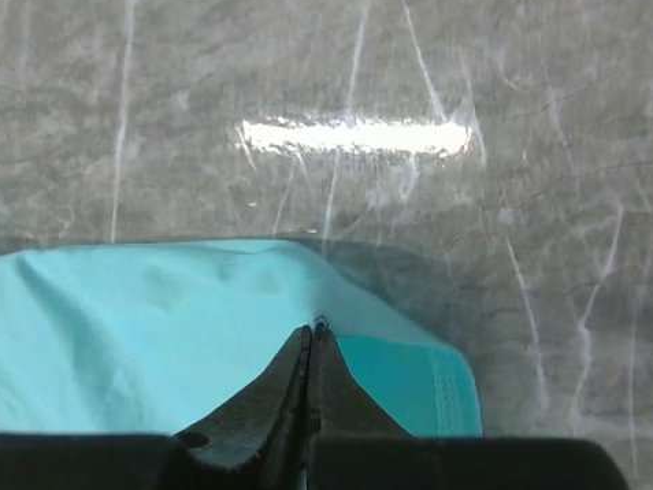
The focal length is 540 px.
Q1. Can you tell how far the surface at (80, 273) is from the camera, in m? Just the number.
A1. 0.283

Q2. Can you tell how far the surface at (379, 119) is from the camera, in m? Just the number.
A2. 0.184

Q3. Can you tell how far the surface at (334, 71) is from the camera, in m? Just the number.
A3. 0.189

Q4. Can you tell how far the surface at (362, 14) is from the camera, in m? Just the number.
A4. 0.180

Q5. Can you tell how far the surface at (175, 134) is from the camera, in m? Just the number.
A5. 0.234

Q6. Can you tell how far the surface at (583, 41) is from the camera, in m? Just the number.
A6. 0.148

